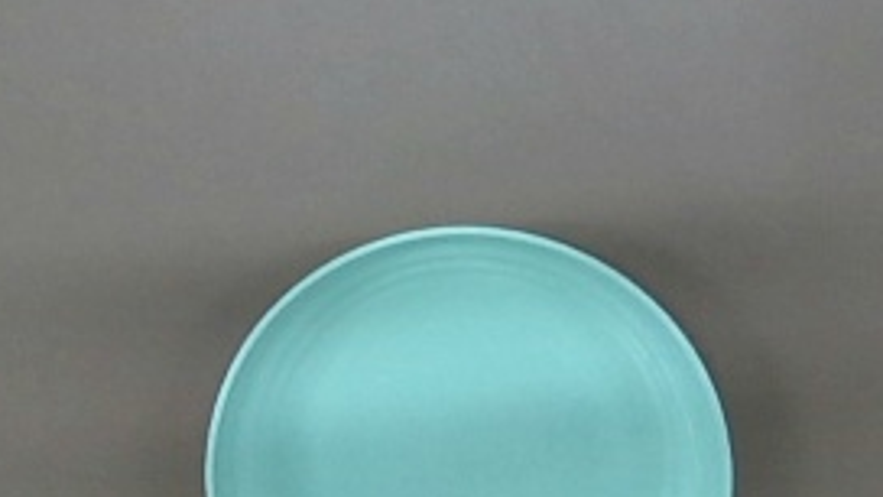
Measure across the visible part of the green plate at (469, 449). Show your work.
Real span ≈ 19.6 cm
Opposite edges: (209, 477), (732, 477)
Span in pixels = 732 − 209 = 523 px
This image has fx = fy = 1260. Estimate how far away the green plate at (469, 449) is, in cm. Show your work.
Depth = focal length × real span ÷ span in pixels = 1260 × 19.6 ÷ 523 = 47.2 cm
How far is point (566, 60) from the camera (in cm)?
47.4
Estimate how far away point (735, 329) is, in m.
0.486
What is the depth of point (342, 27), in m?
0.476
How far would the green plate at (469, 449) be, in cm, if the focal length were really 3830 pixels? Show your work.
Depth = focal length × real span ÷ span in pixels = 3830 × 19.6 ÷ 523 = 143.5 cm
